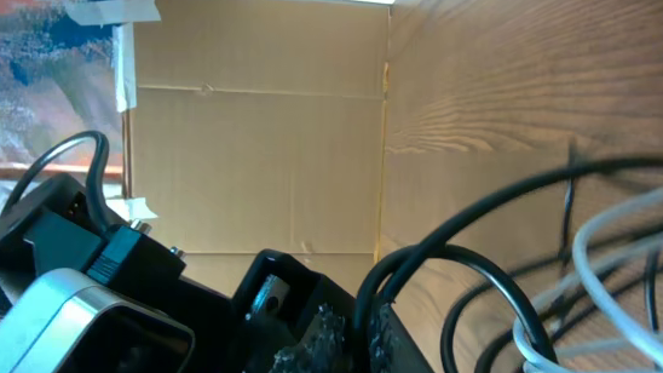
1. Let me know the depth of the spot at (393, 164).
Approximately 85.9 centimetres.
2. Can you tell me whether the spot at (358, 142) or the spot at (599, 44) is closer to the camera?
The spot at (599, 44) is nearer.
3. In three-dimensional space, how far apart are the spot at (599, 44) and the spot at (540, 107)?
I get 7.8 centimetres.
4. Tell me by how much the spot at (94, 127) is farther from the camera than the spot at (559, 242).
The gap is 55.4 centimetres.
